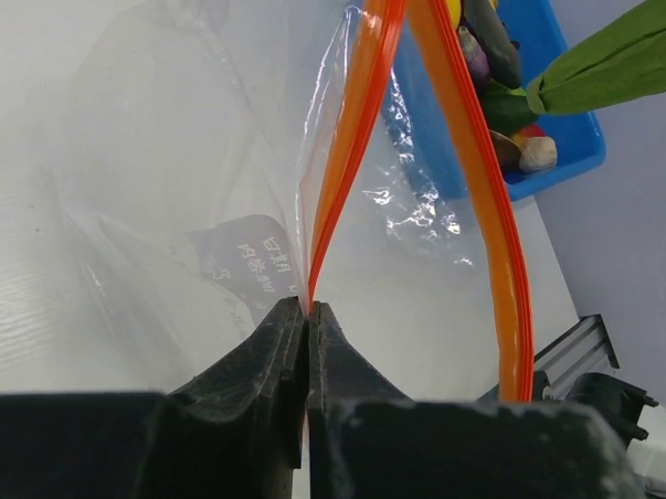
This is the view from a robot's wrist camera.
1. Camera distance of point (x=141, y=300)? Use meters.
0.372 meters.
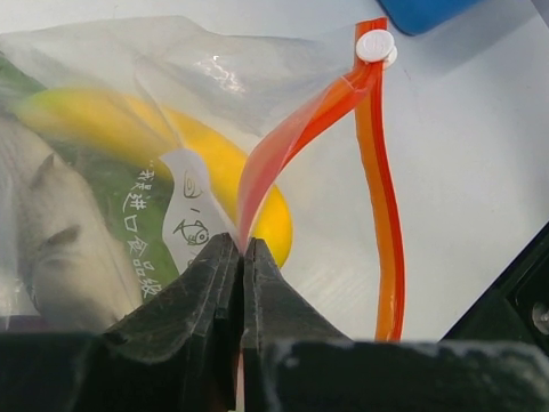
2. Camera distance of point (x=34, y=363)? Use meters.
0.033 meters.
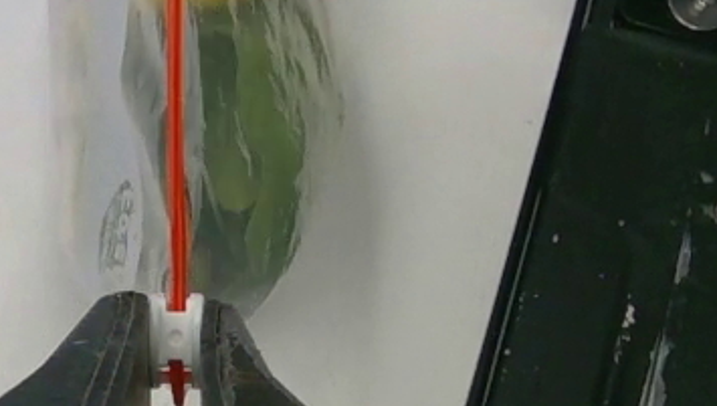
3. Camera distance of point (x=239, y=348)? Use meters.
0.118 meters.
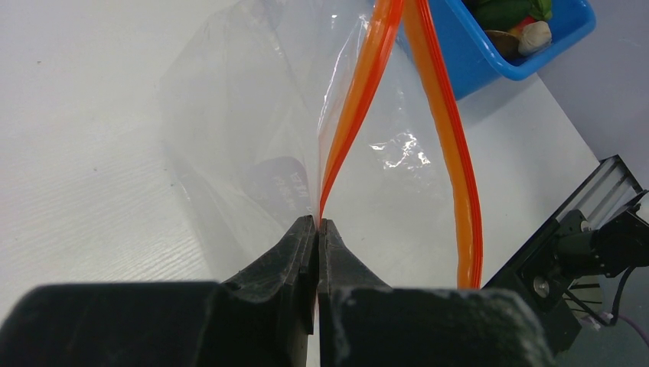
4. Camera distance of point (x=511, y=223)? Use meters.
0.501 meters.
